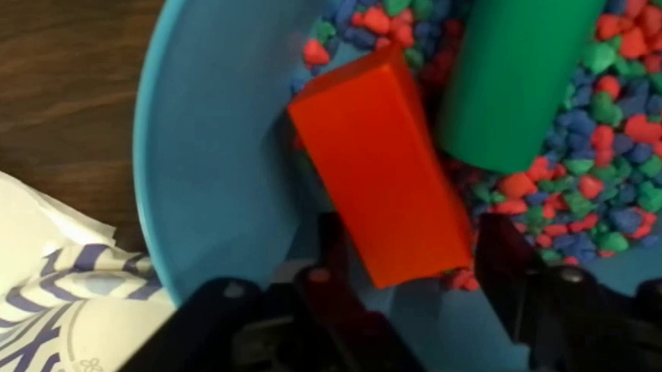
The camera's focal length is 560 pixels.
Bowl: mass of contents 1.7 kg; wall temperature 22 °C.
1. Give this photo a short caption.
A gripper closes in on a bright block in a bowl of colourful gravel.
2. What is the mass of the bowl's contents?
1.7 kg
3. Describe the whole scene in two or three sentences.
A robot gripper reaches into a blue bowl holding a red-orange block, a green cylinder and a scatter of small red, green and blue pieces. The bowl sits on a dark wooden surface. At the lower left is a white item with a dark striped pattern.
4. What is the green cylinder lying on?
It is lying on a layer of small multicoloured pieces.
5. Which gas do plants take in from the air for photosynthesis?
Plants take in carbon dioxide.
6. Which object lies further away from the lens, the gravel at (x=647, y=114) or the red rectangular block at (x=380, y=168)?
The gravel is further.
